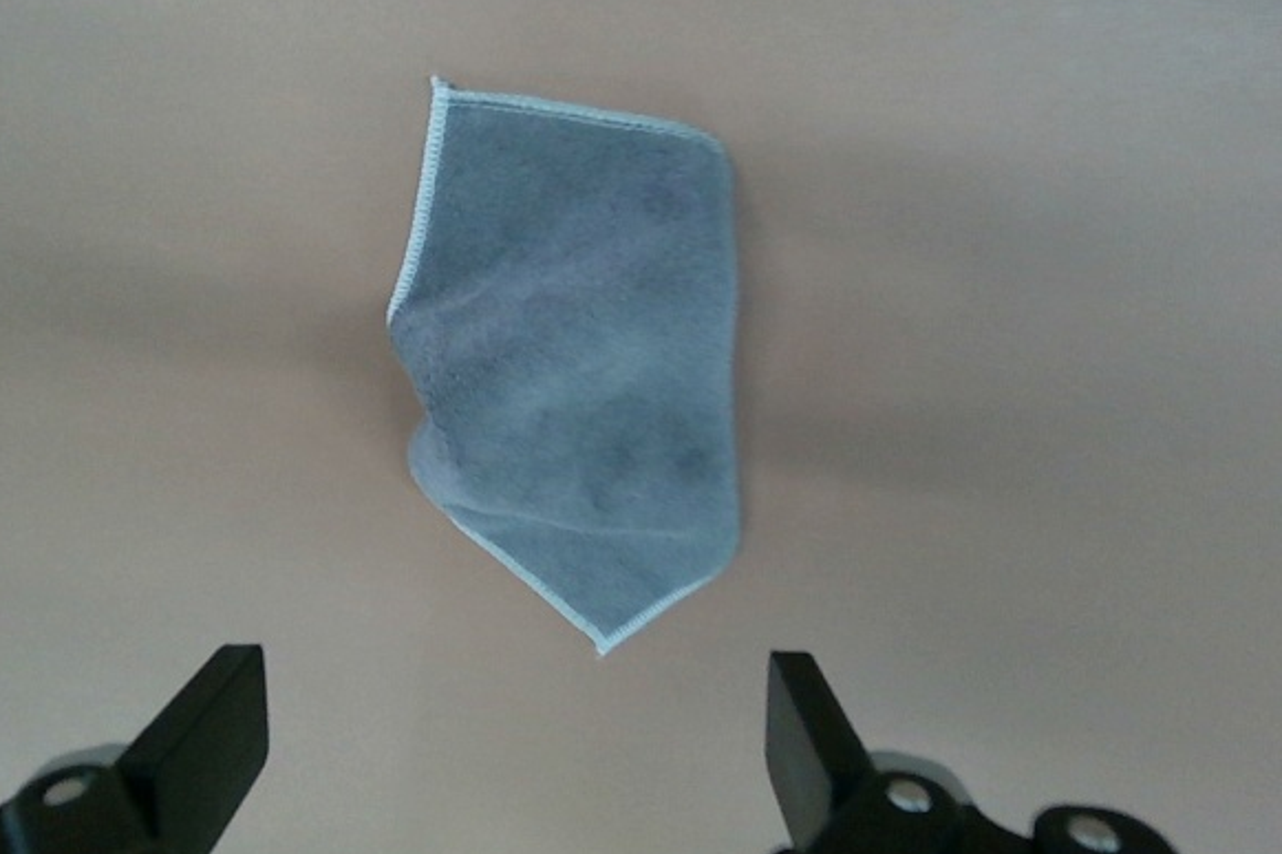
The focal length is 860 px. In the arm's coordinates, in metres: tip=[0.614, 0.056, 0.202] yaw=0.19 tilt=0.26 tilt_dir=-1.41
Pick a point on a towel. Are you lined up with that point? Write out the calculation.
Towel: pixel (563, 303)
Spot straight below the gripper: (551, 337)
Offset right in the image: about 0.006 m
Offset up in the image: about 0.013 m
Image right, in the arm's axes = (cos(yaw), sin(yaw)) = (cos(0.19), sin(0.19)) = (0.982, 0.189)
Image up, in the arm's axes = (-sin(yaw), cos(yaw)) = (-0.189, 0.982)
Move = offset right * image right + offset up * image up = 0.006 * (0.982, 0.189) + 0.013 * (-0.189, 0.982) = (0.003, 0.014) m
Goal = tip + move = (0.614, 0.056) + (0.003, 0.014) = (0.617, 0.070) m
Distance to move = sqrt(0.003^2 + 0.014^2) = 0.014 m
Lined up (within 0.02 m)? 0.014 < 0.02, so yes
